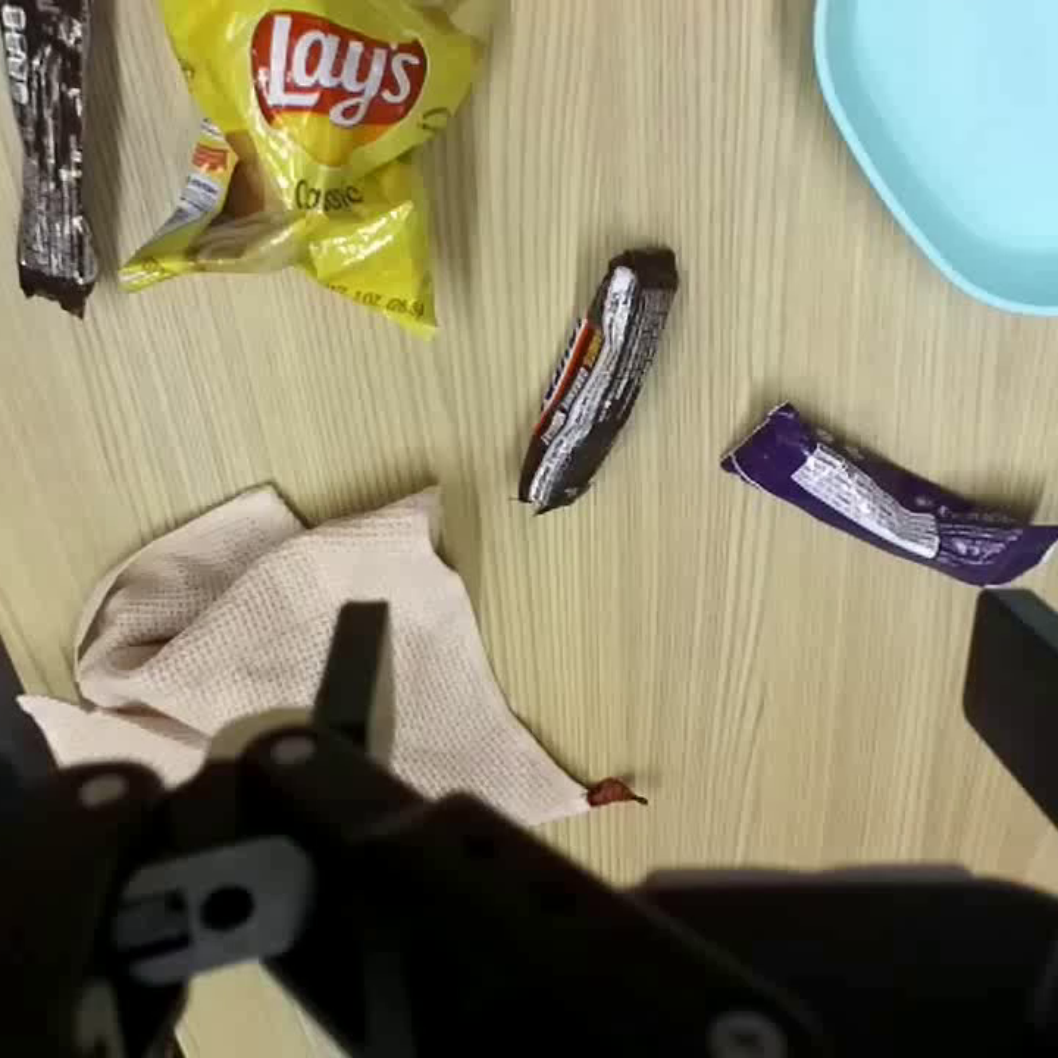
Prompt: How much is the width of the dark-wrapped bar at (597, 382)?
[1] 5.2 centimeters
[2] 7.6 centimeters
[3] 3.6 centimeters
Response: 3

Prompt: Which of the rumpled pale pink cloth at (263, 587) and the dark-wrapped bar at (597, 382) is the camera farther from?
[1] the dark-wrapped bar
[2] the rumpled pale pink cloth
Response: 2

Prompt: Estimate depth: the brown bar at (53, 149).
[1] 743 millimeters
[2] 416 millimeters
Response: 2

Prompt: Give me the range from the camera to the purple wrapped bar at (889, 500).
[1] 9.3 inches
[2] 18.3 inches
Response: 2

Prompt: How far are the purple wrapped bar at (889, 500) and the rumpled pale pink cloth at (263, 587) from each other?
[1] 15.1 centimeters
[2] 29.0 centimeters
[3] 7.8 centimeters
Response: 2

